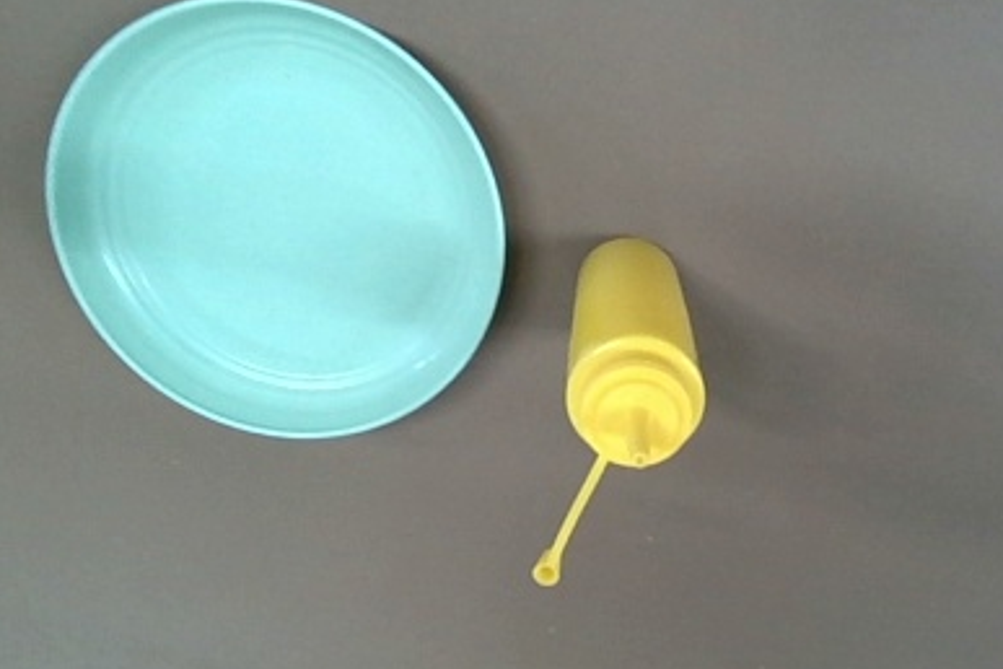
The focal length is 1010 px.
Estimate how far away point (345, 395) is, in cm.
48.5
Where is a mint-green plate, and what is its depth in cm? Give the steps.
Location: (276, 216)
Endpoints: (62, 109), (489, 322)
Apparent size = √((489 - 62)² + (322 - 109)²) = 477 px
True size ≈ 20.0 cm
Distance = focal length × true size / apparent size = 1010 × 20.0 / 477 = 42.3 cm
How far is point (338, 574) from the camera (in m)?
0.545
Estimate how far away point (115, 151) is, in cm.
43.8
